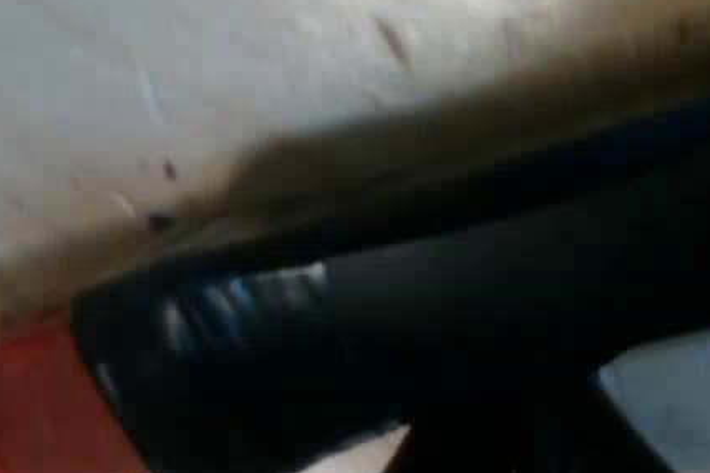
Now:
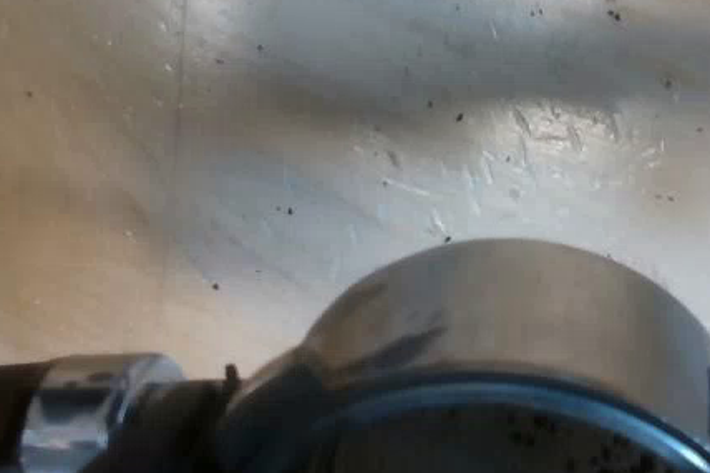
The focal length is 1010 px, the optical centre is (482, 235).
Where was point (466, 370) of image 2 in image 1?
moved
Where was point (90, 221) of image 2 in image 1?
out of view
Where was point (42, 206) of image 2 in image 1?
out of view
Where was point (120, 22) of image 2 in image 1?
out of view
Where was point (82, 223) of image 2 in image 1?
out of view
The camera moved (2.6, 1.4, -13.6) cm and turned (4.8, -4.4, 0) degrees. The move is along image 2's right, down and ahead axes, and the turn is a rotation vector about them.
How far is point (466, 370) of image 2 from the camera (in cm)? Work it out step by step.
Same point in image 1: it moved, so can't triangulate
Depth ≈ 9.5 cm
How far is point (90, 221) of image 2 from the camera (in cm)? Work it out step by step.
Same point in image 1: out of view, so can't triangulate
Depth ≈ 28.6 cm
